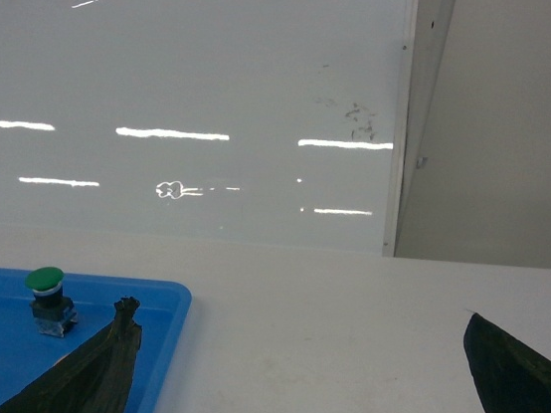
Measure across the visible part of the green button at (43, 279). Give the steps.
True size ≈ 3.8 cm
Opposite edges: (25, 279), (62, 279)
Size in pixels = 62 - 25 = 37 px
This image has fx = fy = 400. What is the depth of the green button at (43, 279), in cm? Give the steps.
Depth = focal length · true size / size in pixels = 400 · 3.8 / 37 = 41.1 cm
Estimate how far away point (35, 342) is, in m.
0.44
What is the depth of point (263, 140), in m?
0.65
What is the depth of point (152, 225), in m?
0.68
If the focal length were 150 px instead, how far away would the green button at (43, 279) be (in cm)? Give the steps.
Depth = focal length · true size / size in pixels = 150 · 3.8 / 37 = 15.4 cm
